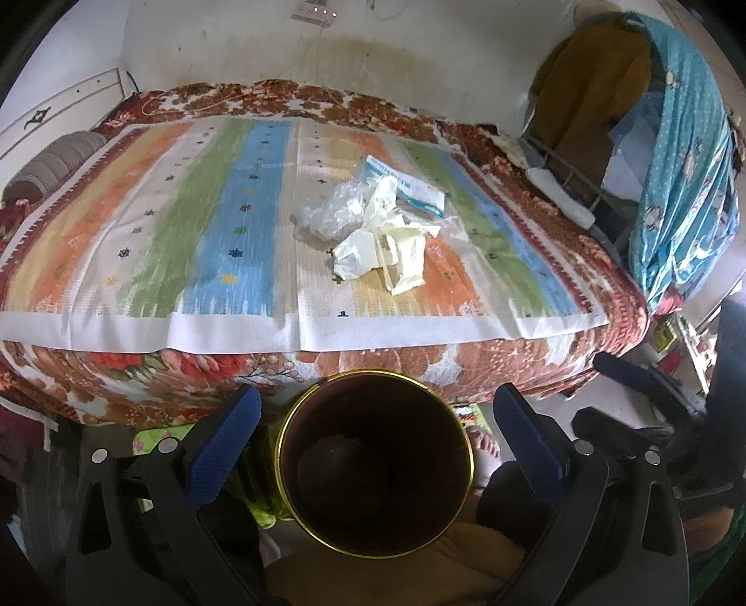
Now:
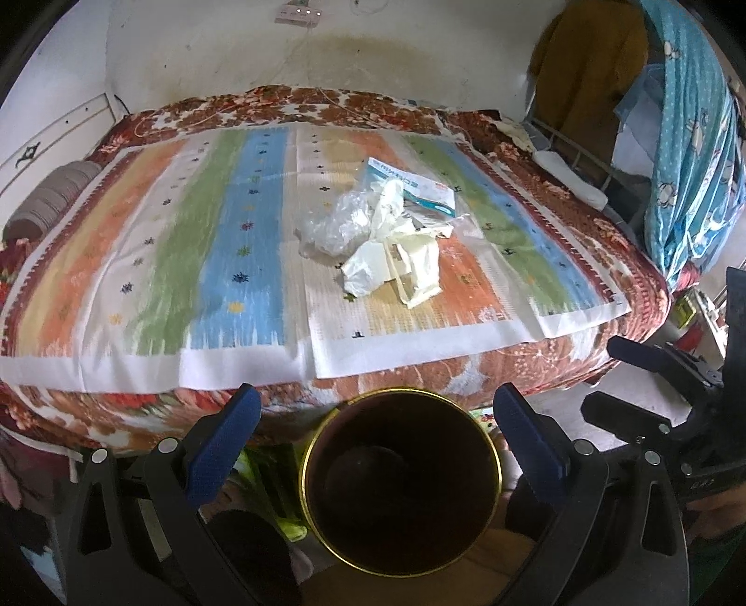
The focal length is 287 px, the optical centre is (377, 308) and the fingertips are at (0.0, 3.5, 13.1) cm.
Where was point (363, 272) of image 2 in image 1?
[352, 256]
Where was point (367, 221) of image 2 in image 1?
[360, 210]
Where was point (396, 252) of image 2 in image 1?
[385, 243]
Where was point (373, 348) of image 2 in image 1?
[356, 328]
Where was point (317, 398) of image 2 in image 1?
[299, 371]
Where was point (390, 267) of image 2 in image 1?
[378, 256]
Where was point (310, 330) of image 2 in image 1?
[298, 305]
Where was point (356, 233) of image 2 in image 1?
[350, 220]
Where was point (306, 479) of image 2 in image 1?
[280, 458]
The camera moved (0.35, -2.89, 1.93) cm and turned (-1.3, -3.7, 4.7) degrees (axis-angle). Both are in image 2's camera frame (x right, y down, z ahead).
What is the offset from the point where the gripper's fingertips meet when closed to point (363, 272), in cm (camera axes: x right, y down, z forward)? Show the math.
Match in image 1: (352, 256)
Lens distortion: small
Corrected for the turn = (352, 256) rotated by (1.3, 3.7, -4.7) degrees = (366, 251)
Shift in y = 251 - 272 = -21 px
Pixels from centre = 251 - 308 = -57 px
Depth = (focal length * move down - pixels from centre * move ahead) / shift = (287 * (-2.89) - (-57) * 1.93) / (-21) = (-829.43 - (-110.01)) / (-21) = -719.42 / (-21) = 34.3 cm
Right of the camera = (x - centre x) * depth / focal length = (363 - 377) * 34.3 / 287 = -1.7 cm
Down from the camera = (y - centre y) * depth / focal length = (272 - 308) * 34.3 / 287 = -4.3 cm
Offset = (right, down, depth) - fingertips = (-1.7, -4.3, 34.3) - (0.0, 3.5, 13.1) = (-1.7, -7.8, 21.2) cm
Between the fingers? no
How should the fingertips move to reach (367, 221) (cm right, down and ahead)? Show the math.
Match in image 1: (360, 210)
Lens distortion: too large to triangulate
Depth by eye ~ 35.6 cm
Right of the camera ~ -1.3 cm
Down from the camera ~ -11.2 cm
Offset = (right, down, depth) - fingertips = (-1.3, -11.2, 35.6) - (0.0, 3.5, 13.1) = (-1.3, -14.7, 22.5) cm
Between the fingers? no
